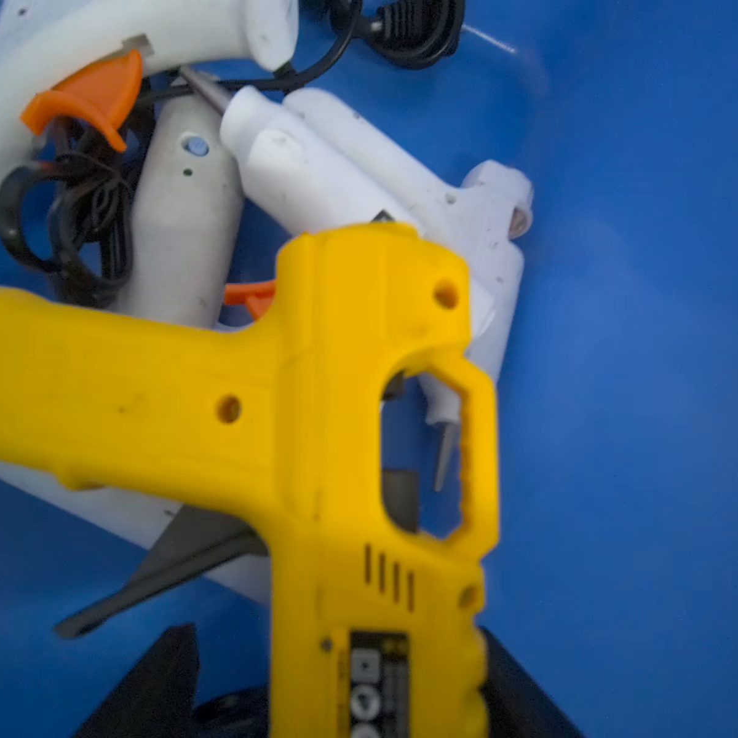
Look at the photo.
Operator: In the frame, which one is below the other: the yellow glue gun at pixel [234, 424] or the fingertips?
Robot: the fingertips
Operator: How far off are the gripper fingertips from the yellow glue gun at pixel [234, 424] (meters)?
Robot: 0.055 m
